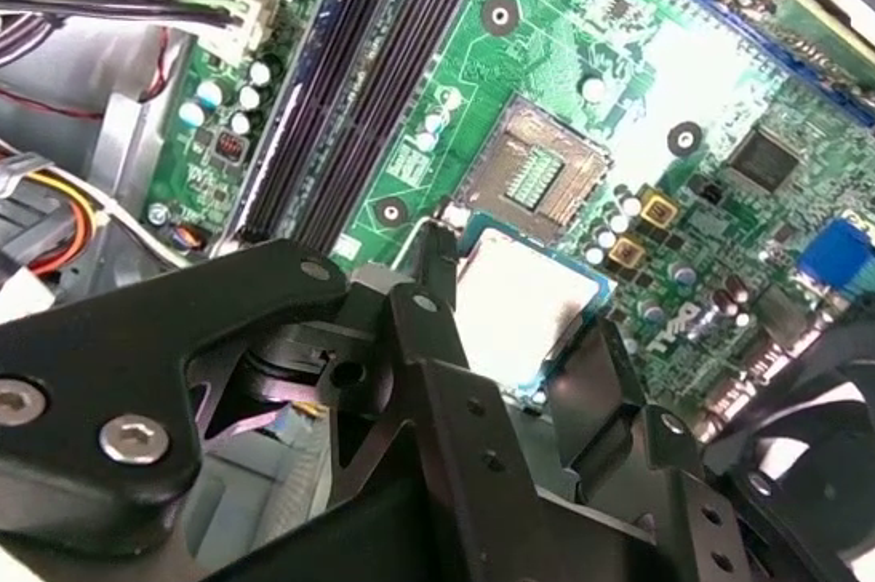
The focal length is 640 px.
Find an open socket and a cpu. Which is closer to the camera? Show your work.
Open socket: at (535, 165), depth ≈ 22.0 cm
Cpu: at (519, 299), depth ≈ 15.0 cm
Comparison: 15.0 < 22.0
Closer to the camera: cpu
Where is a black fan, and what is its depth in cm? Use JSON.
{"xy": [861, 430], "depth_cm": 17.8}
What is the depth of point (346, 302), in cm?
11.4
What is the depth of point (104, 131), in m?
0.22
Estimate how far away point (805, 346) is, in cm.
20.4
